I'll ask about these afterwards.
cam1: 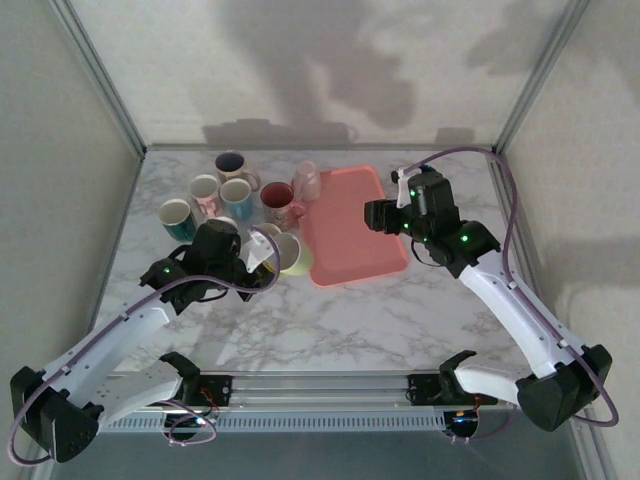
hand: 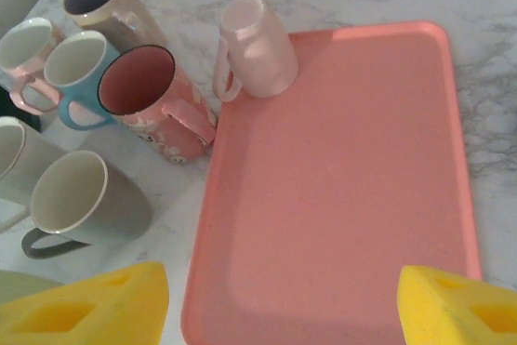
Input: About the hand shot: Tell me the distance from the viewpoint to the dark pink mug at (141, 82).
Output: 41.2 cm
